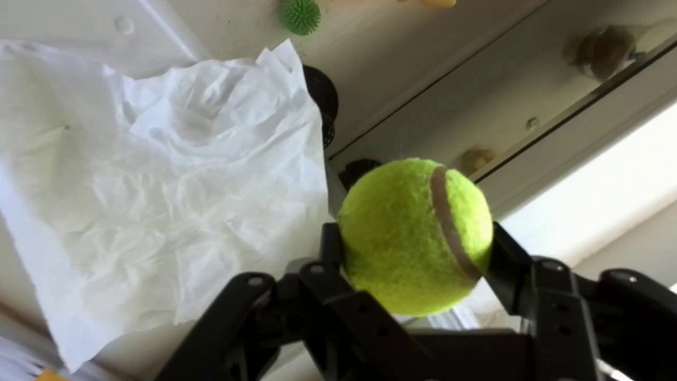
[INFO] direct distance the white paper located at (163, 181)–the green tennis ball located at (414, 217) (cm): 16.5
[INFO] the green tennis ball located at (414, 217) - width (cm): 5.5
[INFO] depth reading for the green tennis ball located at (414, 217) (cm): 13.5
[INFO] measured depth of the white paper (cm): 23.3
